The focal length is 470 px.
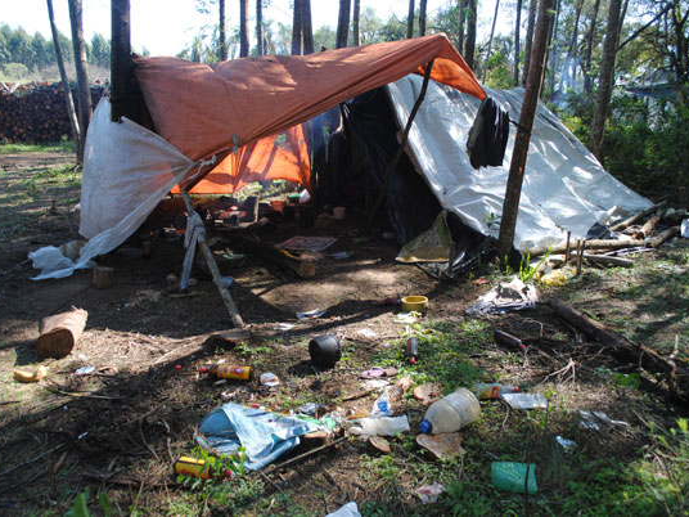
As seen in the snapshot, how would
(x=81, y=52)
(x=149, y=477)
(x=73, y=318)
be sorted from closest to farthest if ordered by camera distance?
(x=149, y=477) → (x=73, y=318) → (x=81, y=52)

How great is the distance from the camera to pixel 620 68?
19.4 m

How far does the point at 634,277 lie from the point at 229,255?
4408 mm

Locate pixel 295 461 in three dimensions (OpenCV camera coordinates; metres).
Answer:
(-0.24, 0.98, 2.27)

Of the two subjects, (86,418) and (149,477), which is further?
(86,418)

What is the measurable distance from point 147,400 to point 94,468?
55cm

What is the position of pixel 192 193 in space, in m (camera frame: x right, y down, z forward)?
(-2.61, -1.11, 8.08)

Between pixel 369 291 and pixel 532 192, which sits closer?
pixel 369 291

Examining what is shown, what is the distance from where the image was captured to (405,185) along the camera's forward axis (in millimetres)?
6395

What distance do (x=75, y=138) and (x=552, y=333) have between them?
503 inches

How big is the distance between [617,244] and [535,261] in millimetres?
1203

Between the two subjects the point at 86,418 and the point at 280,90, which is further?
the point at 280,90

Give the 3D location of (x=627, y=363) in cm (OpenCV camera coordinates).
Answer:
(183, 68, 301)

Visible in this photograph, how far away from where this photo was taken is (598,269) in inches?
194

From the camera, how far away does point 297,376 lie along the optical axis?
10.1ft

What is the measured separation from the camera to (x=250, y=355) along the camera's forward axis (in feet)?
11.0

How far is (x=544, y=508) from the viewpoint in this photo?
1.92 meters

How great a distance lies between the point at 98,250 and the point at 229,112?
73.5 inches

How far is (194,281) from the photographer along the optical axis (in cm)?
483

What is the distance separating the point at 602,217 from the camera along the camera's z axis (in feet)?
19.6

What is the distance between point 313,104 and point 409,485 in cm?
358

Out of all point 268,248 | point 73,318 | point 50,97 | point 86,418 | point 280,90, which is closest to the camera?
point 86,418

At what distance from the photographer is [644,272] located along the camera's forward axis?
4.78 m
